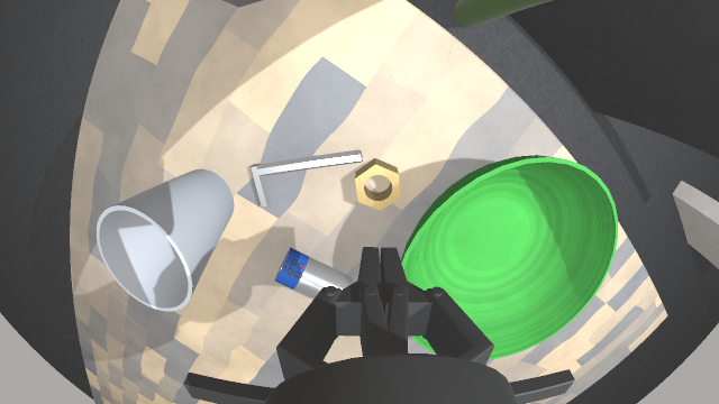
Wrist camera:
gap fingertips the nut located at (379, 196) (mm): 90
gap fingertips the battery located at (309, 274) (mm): 110
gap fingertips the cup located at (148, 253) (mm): 184
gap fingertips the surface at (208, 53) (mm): 200
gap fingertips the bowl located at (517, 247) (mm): 175
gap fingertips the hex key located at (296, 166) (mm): 111
